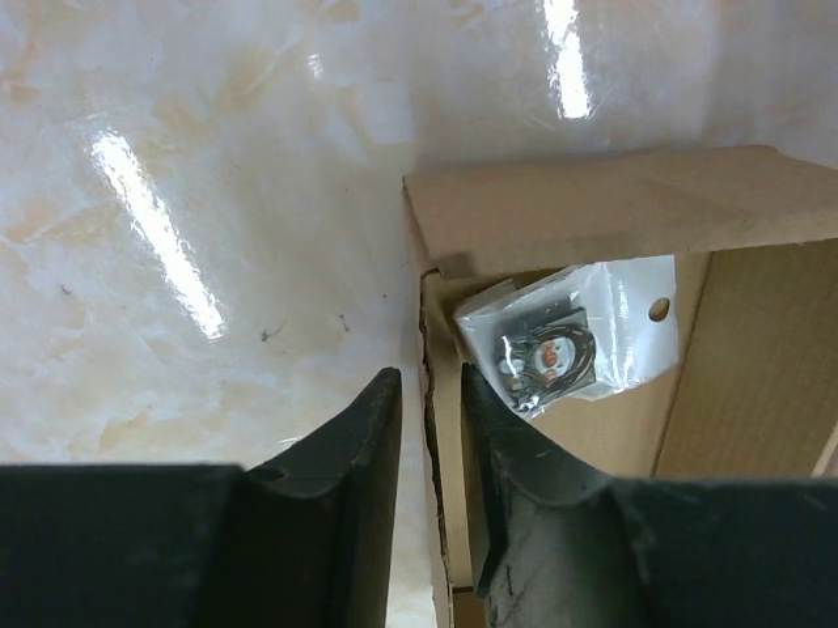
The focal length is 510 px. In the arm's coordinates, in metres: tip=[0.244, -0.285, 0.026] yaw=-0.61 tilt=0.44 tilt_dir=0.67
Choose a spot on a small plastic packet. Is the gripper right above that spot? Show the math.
Small plastic packet: pixel (589, 332)
Where the gripper would land: (423, 357)
Error right in the picture ≈ 0.046 m
Error up in the picture ≈ 0.015 m
Picture right, in the arm's axes = (cos(yaw), sin(yaw)) = (cos(-0.61), sin(-0.61)) = (0.820, -0.573)
Picture up, in the arm's axes = (-sin(yaw), cos(yaw)) = (0.573, 0.820)
Move = error right * picture right + error up * picture up = 0.046 * (0.820, -0.573) + 0.015 * (0.573, 0.820) = (0.046, -0.014) m
Goal = tip + move = (0.244, -0.285) + (0.046, -0.014) = (0.290, -0.299) m
Length of the move = sqrt(0.046^2 + (-0.014)^2) = 0.048 m
Lined up (within 0.02 m)? 0.048 >= 0.02, so no
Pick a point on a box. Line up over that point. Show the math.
Box: pixel (746, 216)
Where the gripper would land: (423, 357)
Error right in the picture ≈ 0.053 m
Error up in the picture ≈ 0.058 m
Picture right, in the arm's axes = (cos(yaw), sin(yaw)) = (cos(-0.61), sin(-0.61)) = (0.820, -0.573)
Picture up, in the arm's axes = (-sin(yaw), cos(yaw)) = (0.573, 0.820)
Move = error right * picture right + error up * picture up = 0.053 * (0.820, -0.573) + 0.058 * (0.573, 0.820) = (0.077, 0.017) m
Goal = tip + move = (0.244, -0.285) + (0.077, 0.017) = (0.321, -0.268) m
Length of the move = sqrt(0.077^2 + 0.017^2) = 0.079 m
Lined up before the move (within 0.02 m)? 0.079 >= 0.02, so no
